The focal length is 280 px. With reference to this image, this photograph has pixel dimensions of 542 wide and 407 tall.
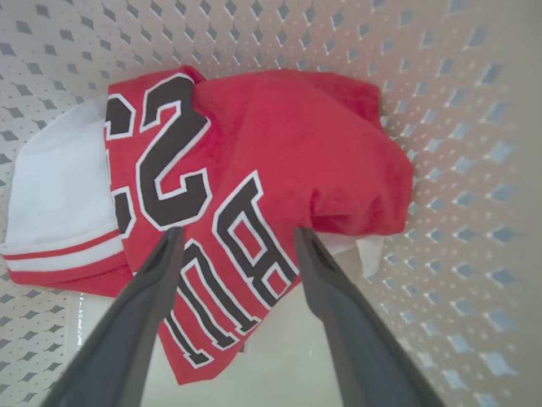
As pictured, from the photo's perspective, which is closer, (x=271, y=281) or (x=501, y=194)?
(x=501, y=194)

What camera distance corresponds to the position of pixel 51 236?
13.3 cm

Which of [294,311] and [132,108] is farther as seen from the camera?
[294,311]

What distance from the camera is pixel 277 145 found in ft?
0.37

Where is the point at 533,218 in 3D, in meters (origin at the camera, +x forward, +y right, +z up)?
(0.079, 0.072, -0.004)

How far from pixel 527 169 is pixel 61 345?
0.835 ft

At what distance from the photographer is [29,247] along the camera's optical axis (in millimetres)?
130

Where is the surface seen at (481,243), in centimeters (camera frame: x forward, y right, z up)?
(9.4, 6.9, -1.3)

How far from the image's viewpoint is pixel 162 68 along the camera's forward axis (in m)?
0.17

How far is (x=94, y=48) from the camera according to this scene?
0.451ft

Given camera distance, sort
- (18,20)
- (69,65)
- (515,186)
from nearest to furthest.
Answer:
(515,186) < (18,20) < (69,65)

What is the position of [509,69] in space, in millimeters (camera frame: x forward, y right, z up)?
(85, 71, 40)

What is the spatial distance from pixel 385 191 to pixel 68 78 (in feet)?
0.57

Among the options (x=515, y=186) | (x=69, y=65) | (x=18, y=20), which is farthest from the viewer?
(x=69, y=65)

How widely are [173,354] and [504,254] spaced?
0.487 feet

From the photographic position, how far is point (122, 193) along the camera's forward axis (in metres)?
0.14

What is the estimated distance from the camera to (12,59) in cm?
11.7

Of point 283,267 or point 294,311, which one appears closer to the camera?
point 283,267

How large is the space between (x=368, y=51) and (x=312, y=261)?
0.345ft

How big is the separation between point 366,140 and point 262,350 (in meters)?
0.14

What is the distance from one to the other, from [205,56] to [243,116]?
5.8cm

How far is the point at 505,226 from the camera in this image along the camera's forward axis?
0.283 ft

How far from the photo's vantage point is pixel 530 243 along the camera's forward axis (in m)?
0.08
